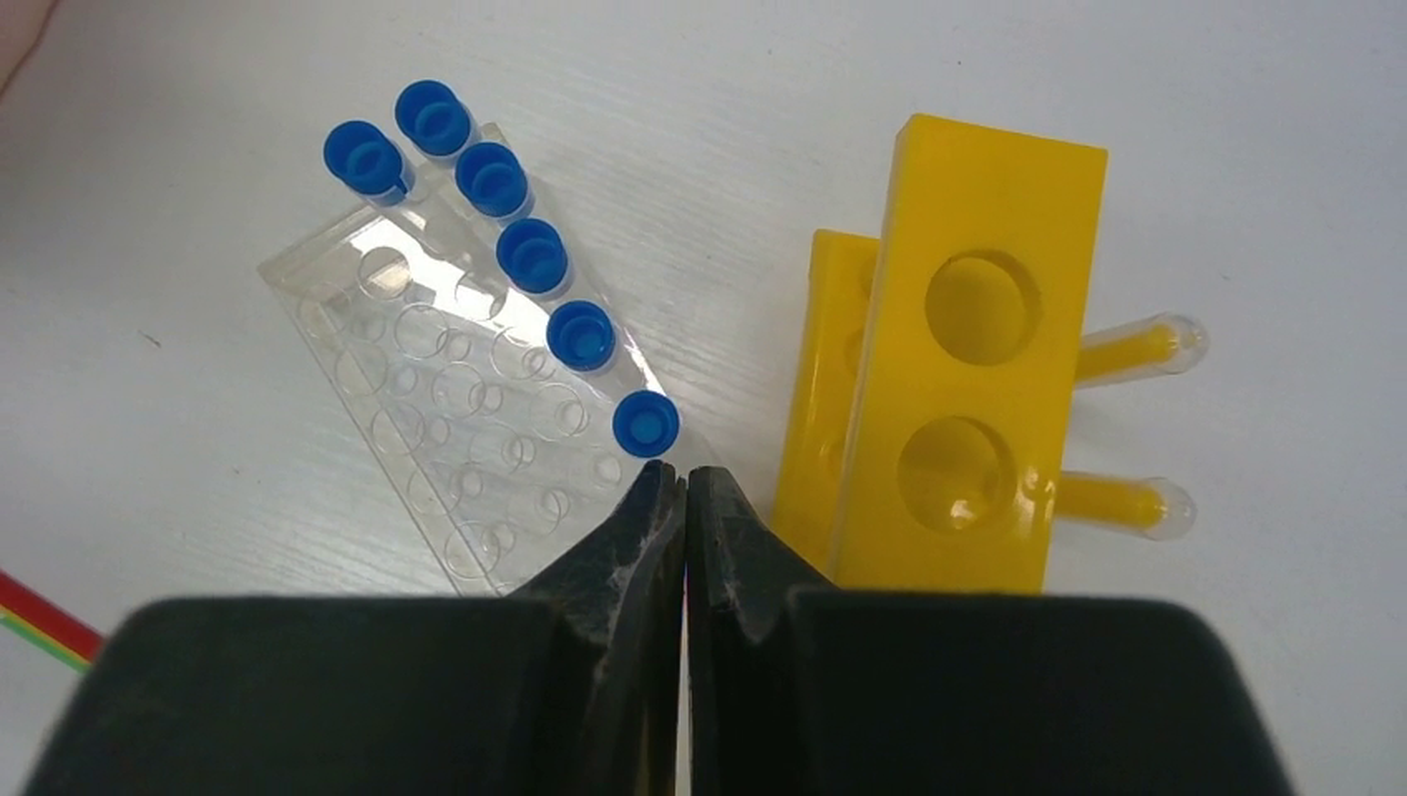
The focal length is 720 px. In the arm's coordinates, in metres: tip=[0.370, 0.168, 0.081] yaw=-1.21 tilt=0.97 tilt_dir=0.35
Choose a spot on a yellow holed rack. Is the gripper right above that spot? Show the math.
Yellow holed rack: pixel (978, 365)
Spot straight below the gripper: (686, 475)
Gap right in the image ≈ 0.054 m
Gap up in the image ≈ 0.022 m
Image right, in the arm's axes = (cos(yaw), sin(yaw)) = (cos(-1.21), sin(-1.21)) = (0.353, -0.936)
Image up, in the arm's axes = (-sin(yaw), cos(yaw)) = (0.936, 0.353)
Move = gap right × image right + gap up × image up = 0.054 × (0.353, -0.936) + 0.022 × (0.936, 0.353) = (0.040, -0.043) m
New position = tip + move = (0.370, 0.168) + (0.040, -0.043) = (0.410, 0.125) m
Distance to move = √(0.040² + (-0.043)²) = 0.059 m
Lined up (within 0.02 m)? 0.059 ≥ 0.02, so no
